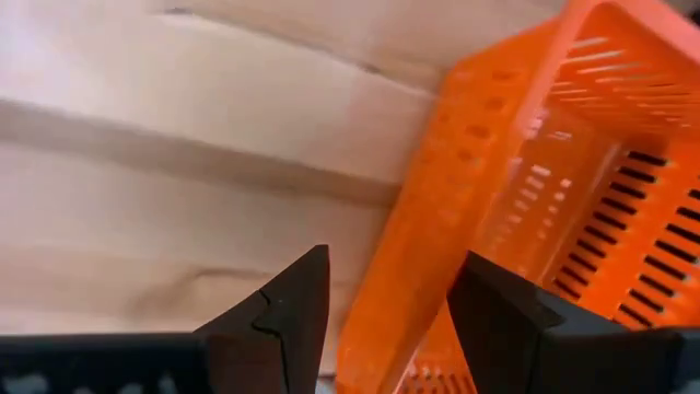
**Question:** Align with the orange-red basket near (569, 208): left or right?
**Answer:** With the gripper as reference, the orange-red basket near (569, 208) sits to the right.

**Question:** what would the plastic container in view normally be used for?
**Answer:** It's normally used for holding or carrying small items.

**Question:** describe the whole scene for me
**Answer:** Two black gripper fingers come in from the bottom edge, with the wall of an orange plastic basket showing between them. The basket has rows of slots and fills much of the right side. The left side is a blurry pale beige surface with darker bands running across it.

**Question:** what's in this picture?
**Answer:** A slotted orange plastic basket sits on a pale surface, with two dark gripper fingers reaching in from the bottom of the frame.

